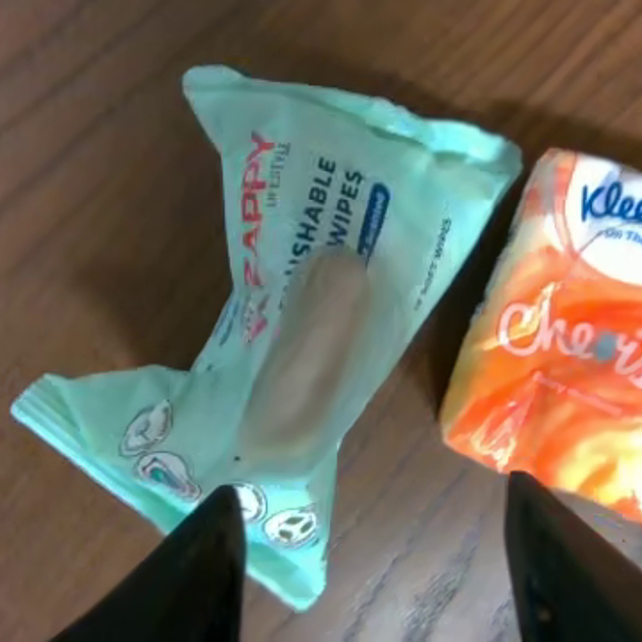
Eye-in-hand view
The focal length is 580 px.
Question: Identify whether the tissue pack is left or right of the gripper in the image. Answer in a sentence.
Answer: Pretty sure it's right.

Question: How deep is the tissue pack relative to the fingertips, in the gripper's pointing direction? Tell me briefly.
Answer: Roughly 49 millimeters ahead of the tips.

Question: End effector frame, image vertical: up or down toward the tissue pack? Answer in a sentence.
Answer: Go up.

